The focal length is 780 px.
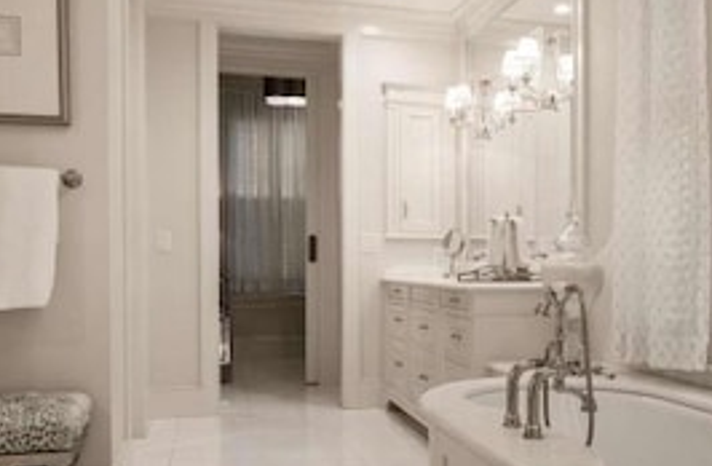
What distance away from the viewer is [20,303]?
2.94 meters

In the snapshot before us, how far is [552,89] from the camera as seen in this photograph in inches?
163

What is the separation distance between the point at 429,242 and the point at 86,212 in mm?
2795

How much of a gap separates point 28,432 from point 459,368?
2099 mm

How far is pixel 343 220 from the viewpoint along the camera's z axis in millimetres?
5299

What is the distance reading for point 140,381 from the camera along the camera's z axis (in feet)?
14.4

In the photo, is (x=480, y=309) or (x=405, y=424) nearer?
(x=480, y=309)

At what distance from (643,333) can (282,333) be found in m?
5.47

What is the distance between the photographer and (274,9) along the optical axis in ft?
17.2

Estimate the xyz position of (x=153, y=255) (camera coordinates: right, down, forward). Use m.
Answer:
(-1.25, 0.15, 5.17)

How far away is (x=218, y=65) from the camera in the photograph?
586cm

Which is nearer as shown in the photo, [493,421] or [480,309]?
[493,421]

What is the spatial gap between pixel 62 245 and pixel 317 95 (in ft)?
12.2

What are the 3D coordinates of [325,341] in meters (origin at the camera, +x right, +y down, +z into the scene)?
(-0.22, 0.88, 6.38)

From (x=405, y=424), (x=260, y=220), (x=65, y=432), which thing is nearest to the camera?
(x=65, y=432)

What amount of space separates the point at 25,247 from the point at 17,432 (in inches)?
27.9

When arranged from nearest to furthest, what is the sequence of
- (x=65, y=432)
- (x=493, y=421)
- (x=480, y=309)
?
1. (x=493, y=421)
2. (x=65, y=432)
3. (x=480, y=309)

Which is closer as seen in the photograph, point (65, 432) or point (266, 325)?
point (65, 432)

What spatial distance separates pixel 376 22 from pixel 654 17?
277 cm

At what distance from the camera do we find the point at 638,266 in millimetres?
2903

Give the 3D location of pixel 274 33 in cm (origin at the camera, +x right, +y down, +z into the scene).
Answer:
(-51, -130, 534)

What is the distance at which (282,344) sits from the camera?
795 cm

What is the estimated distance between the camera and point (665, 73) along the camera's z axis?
2.78m
